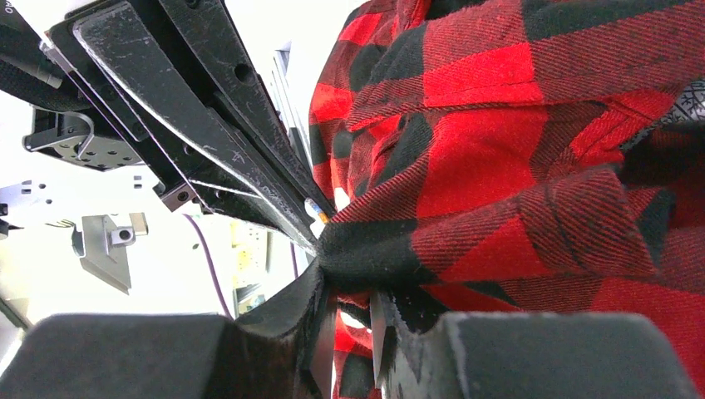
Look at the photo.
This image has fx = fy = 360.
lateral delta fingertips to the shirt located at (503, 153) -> Right 0.048 m.
